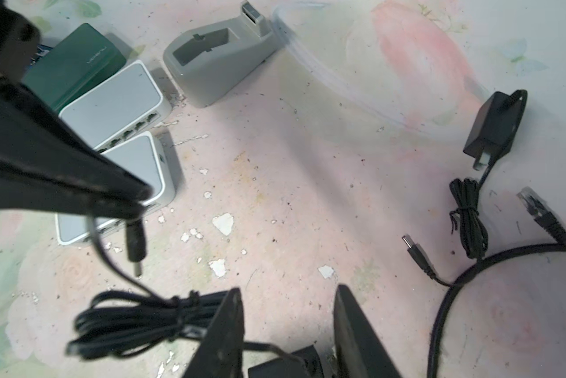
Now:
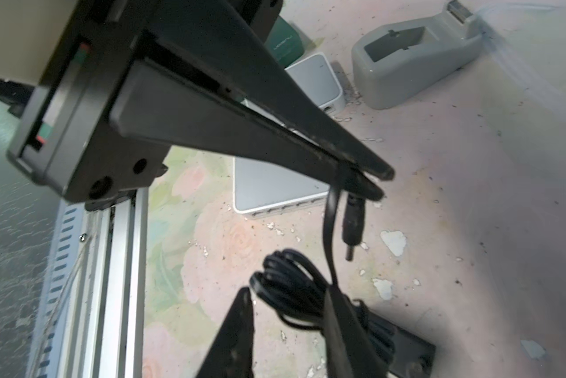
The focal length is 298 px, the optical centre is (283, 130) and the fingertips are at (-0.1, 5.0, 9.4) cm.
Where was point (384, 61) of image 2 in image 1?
[190, 64]
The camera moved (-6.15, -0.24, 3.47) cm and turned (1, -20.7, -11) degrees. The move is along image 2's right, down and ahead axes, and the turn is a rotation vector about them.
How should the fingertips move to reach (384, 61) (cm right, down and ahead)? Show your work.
In image 1: (190, 64)
Lens distortion: small
With the camera's turn undone = (190, 64) rotated by (-1, 20.7, 11) degrees = (313, 66)
Disparity in x = 313 - 384 = -71 px
Pixels from centre = 313 - 283 = 30 px
Depth = (focal length * move right - pixels from centre * move ahead) / disparity = (298 * (-6.15) - 30 * 3.47) / (-71) = (-1832.7 - 104.1) / (-71) = -1936.8 / (-71) = 27.3 cm
Right of the camera: about 9.2 cm
Down from the camera: about -6.0 cm
From the fingertips = (right, down, depth) - fingertips = (9.2, -6.0, 27.3) - (-0.1, 5.0, 9.4) = (9.3, -11.0, 17.9) cm
Between the fingers? no
